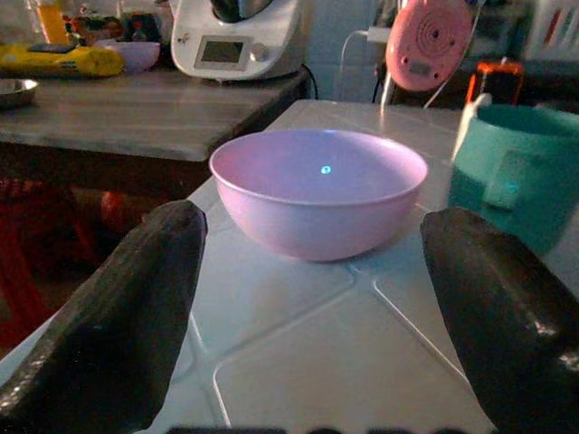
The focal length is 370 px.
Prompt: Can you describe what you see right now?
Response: I see a light purple bowl on a pale table between my two dark gripper fingers, with a green mug to the right and a white appliance on a counter behind.

Prompt: How far does the lilac bowl seen at (x=317, y=190) lie from the point of view of this shot, in metres? A rough figure will do. Leave out the unit.
Response: 0.30

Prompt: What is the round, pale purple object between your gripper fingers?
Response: A plastic bowl

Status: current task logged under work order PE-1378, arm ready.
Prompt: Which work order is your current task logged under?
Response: My current task is logged under work order PE-1378.

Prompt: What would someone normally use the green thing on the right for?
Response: Holding drinks

